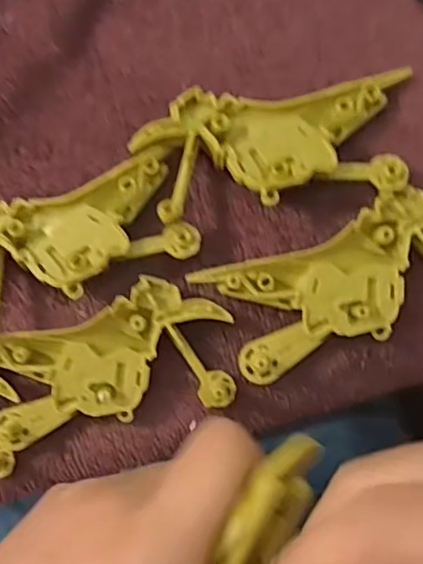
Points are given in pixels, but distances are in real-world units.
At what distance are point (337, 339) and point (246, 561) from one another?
0.333 ft

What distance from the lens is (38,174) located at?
0.235 metres

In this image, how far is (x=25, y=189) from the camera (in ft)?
0.772

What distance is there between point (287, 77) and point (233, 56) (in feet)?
0.077

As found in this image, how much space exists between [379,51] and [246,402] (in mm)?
149

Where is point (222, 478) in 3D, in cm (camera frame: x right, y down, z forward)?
(0.3, 5.1, 15.0)

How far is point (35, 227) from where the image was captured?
23.1 cm

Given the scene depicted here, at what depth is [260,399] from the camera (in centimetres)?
23.3

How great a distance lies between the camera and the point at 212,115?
228mm

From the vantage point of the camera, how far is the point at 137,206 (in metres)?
0.228

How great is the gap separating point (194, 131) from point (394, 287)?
0.096 meters

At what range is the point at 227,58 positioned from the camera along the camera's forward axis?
0.780ft

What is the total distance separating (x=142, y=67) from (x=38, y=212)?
0.073 m

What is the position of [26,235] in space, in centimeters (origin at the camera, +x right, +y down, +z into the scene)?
(-7.4, -1.9, 22.7)

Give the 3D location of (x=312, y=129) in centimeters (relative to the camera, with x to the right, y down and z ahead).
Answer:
(3.8, -5.8, 22.4)

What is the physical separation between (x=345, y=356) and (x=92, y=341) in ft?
0.328

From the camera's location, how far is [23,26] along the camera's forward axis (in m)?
0.235

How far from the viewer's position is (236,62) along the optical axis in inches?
9.38
